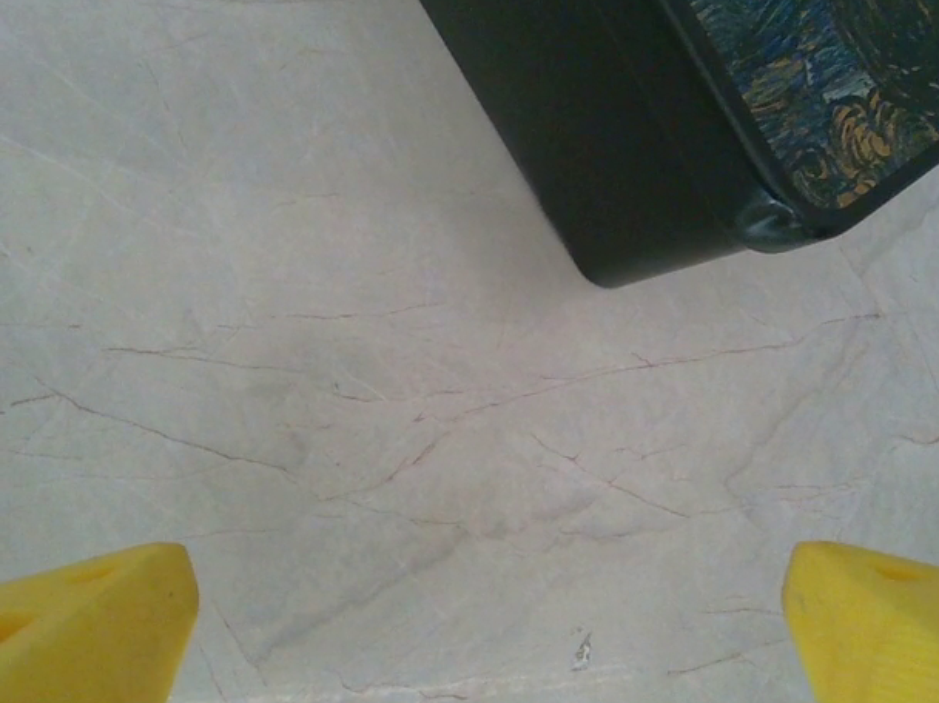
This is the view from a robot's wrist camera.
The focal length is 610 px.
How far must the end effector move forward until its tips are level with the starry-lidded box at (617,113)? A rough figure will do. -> 7 centimetres
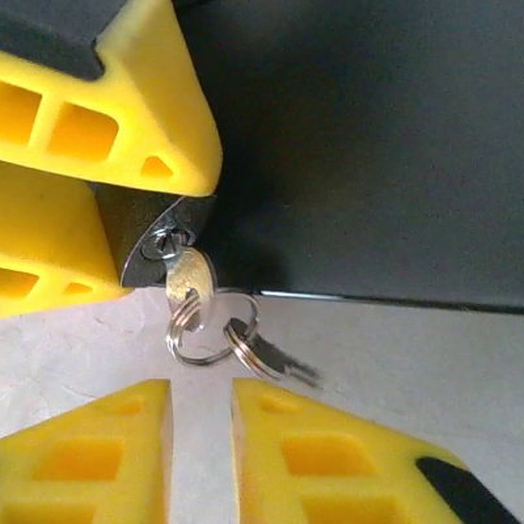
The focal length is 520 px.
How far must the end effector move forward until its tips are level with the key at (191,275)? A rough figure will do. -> 2 centimetres
